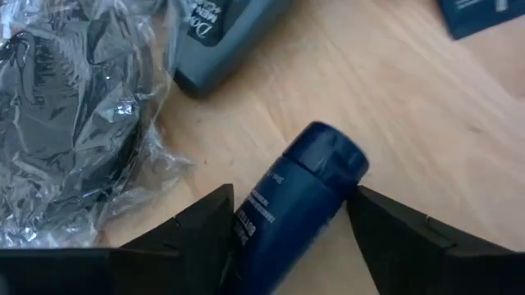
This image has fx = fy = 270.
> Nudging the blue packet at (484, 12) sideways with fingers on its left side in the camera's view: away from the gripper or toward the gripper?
Away from the gripper
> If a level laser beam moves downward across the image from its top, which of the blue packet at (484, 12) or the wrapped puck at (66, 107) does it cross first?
The blue packet
